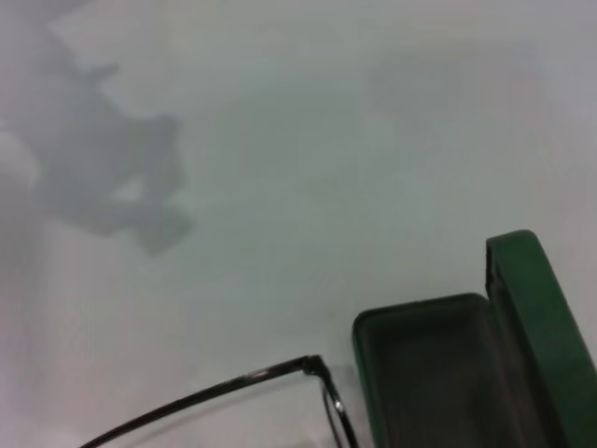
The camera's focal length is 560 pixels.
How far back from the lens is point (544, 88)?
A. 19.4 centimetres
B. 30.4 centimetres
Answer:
B
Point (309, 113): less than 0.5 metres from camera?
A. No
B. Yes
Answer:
B
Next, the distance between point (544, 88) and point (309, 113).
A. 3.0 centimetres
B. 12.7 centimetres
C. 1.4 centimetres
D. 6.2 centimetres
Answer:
B
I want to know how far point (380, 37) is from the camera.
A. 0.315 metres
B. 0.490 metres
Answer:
A
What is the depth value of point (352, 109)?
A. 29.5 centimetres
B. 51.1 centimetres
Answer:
A
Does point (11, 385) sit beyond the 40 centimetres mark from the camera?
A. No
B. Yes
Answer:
A
